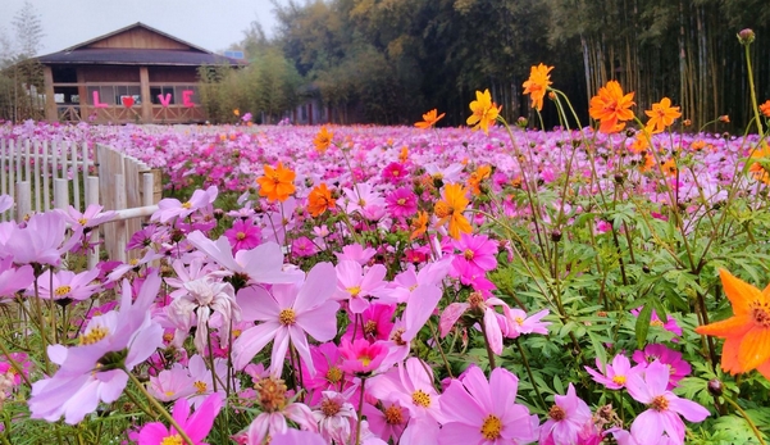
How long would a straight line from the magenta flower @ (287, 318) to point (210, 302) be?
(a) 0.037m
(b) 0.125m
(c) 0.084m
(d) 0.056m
(d)
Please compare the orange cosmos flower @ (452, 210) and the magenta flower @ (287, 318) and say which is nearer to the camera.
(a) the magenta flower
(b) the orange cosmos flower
(a)
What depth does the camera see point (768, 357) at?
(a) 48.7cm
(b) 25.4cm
(a)
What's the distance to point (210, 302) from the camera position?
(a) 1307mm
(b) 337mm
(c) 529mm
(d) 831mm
(c)
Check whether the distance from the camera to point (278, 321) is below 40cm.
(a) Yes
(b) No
(b)
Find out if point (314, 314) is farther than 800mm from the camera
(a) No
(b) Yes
(a)
